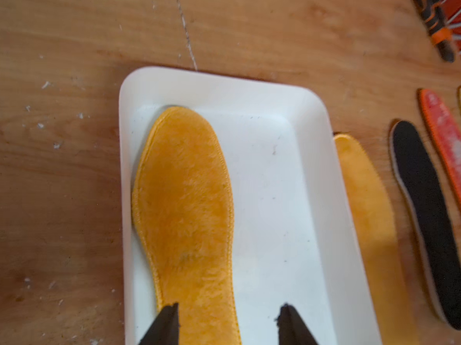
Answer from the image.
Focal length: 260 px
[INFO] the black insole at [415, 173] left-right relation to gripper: right
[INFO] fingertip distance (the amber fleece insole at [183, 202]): 12 cm
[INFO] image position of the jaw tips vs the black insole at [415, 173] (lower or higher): lower
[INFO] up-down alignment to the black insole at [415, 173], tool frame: down by 7 cm
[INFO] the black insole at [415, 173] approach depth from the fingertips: 24 cm
